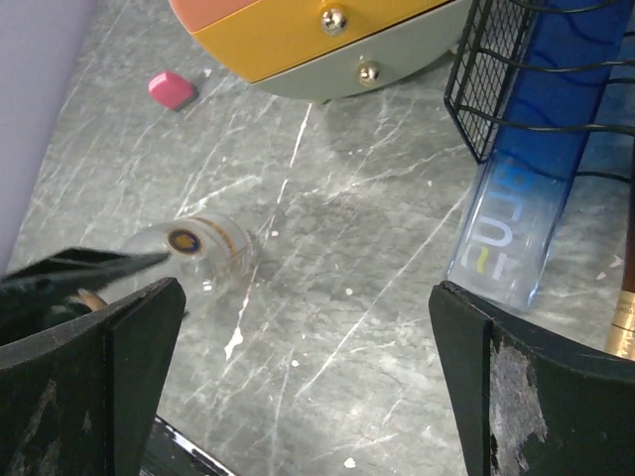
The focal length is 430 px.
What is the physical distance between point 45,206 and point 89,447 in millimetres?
743

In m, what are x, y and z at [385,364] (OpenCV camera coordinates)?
(0.063, 0.118, 0.400)

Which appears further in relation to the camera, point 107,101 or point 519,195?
point 107,101

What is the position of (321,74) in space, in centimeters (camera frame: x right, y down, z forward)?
(0.4, -15.3, 40.3)

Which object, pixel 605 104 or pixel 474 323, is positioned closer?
pixel 474 323

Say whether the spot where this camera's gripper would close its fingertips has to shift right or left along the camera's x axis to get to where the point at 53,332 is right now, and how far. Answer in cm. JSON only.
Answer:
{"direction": "left", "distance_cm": 5.6}

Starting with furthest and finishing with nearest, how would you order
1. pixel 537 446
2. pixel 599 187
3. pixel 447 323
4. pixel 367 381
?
1. pixel 367 381
2. pixel 599 187
3. pixel 447 323
4. pixel 537 446

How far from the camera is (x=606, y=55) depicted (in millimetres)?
299

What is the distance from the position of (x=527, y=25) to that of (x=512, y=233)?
16.1 cm

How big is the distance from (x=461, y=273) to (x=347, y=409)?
0.550 feet

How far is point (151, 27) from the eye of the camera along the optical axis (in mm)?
657

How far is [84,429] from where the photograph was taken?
90mm

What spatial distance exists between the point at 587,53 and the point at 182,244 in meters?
0.332

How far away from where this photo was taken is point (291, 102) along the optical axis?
0.505m

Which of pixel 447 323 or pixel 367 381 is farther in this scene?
pixel 367 381

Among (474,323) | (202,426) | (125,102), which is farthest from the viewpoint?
(125,102)

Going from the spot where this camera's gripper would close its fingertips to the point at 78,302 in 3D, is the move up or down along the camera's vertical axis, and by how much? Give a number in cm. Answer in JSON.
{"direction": "down", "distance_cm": 2.4}

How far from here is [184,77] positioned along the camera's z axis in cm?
60.0

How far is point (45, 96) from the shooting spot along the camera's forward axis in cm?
73.4

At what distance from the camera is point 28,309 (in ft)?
0.833

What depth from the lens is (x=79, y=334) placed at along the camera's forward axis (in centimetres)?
9.3

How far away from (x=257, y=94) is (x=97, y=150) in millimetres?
303

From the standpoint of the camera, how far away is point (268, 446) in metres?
0.443

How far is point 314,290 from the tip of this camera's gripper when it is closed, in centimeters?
30.2

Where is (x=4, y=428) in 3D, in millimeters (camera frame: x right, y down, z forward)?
(-49, 30, 68)

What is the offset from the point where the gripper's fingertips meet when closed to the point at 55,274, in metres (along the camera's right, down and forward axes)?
(-0.163, 0.005, 0.124)

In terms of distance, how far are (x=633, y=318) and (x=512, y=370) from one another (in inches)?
10.16
